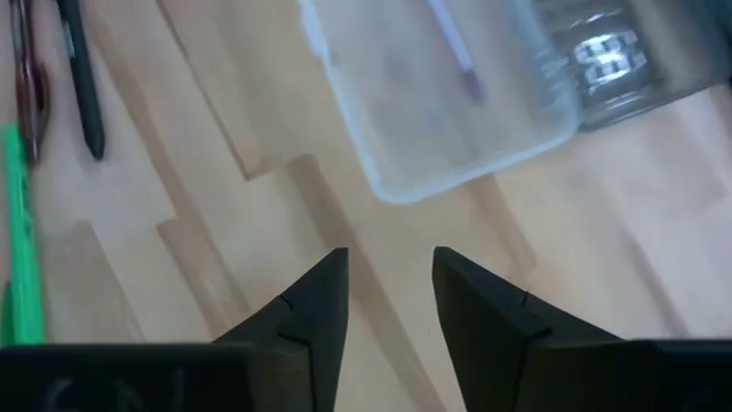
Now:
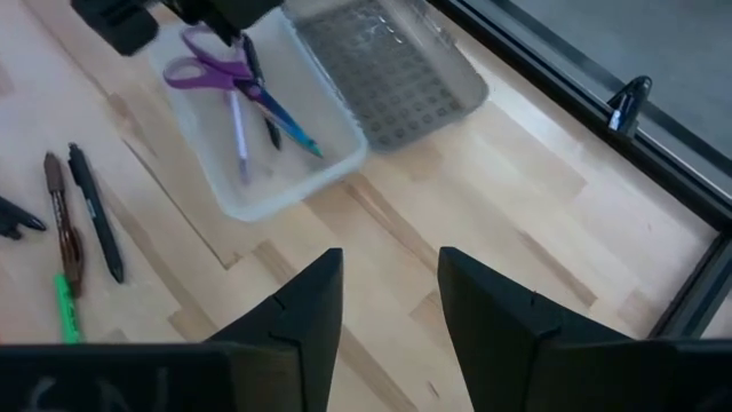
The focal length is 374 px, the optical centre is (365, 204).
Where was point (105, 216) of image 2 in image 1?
[90, 62]
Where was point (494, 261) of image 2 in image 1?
[586, 262]
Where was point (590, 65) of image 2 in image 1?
hidden
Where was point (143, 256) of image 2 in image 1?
[136, 131]
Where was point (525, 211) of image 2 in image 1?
[641, 209]
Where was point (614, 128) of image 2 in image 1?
out of view
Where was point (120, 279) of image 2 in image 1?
[98, 155]
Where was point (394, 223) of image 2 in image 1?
[478, 179]
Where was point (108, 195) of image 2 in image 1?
[97, 27]
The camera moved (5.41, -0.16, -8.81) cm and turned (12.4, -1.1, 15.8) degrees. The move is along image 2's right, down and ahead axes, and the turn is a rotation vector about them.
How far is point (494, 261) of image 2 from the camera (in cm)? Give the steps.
Match in image 1: (586, 262)
Lens distortion: small
Without the rotation = (586, 262) rotated by (-12.4, 1.1, -15.8) degrees = (624, 280)
Shift in x = 624 − 494 = 130 px
Pixels from centre = 624 − 365 = 259 px
Depth = (focal length × move right − pixels from centre × move ahead) / shift = (374 × 5.41 − 259 × (-8.81)) / 130 = (2023.34 − (-2281.79)) / 130 = 4305.13 / 130 = 33.1 cm
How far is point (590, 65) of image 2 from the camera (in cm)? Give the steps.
Match in image 1: hidden, so can't triangulate
Estimated depth ≈ 155.3 cm
